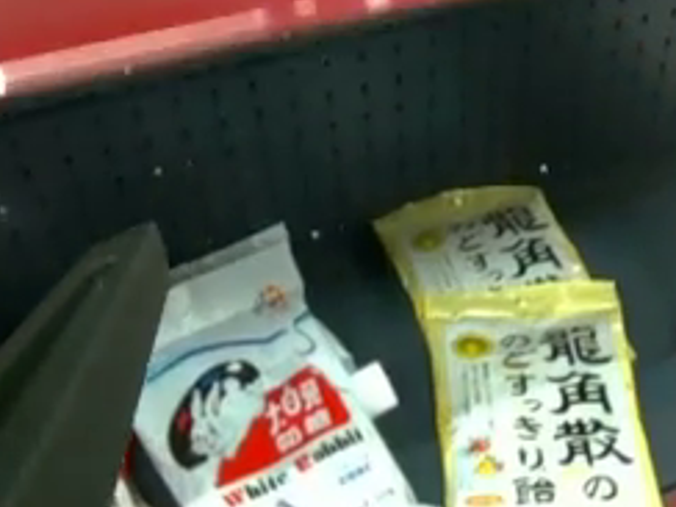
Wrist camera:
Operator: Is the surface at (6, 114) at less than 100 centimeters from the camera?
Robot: Yes.
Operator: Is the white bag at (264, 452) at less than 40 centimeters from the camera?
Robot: No.
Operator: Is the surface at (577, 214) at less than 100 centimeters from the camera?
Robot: Yes.
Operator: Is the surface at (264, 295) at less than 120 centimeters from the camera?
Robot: Yes.
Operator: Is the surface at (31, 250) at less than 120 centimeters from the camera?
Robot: Yes.
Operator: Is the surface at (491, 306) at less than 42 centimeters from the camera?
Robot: No.
